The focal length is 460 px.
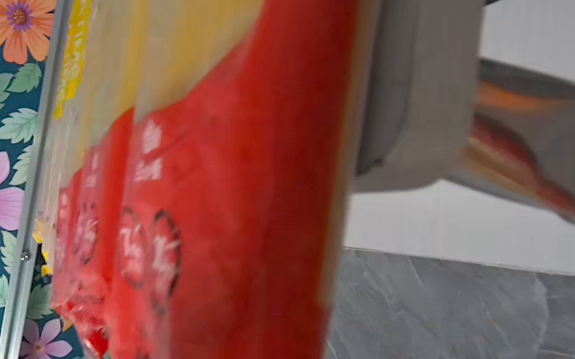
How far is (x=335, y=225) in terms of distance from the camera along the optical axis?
0.253ft

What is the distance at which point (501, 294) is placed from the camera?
1.479 ft

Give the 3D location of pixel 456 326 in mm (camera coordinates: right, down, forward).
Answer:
(151, 132, 477)

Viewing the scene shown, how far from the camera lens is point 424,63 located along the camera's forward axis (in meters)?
0.087

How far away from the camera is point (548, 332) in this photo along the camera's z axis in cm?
41.5

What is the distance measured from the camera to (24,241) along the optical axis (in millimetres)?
563

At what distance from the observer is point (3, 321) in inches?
21.44

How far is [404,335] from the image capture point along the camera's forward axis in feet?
1.709

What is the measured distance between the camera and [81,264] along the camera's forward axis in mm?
156

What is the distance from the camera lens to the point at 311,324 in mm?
75

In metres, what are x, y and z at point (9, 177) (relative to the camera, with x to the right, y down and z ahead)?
(-0.391, -0.005, 0.577)

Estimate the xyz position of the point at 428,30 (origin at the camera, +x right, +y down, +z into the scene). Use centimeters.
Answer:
(2.2, -2.3, 8.7)
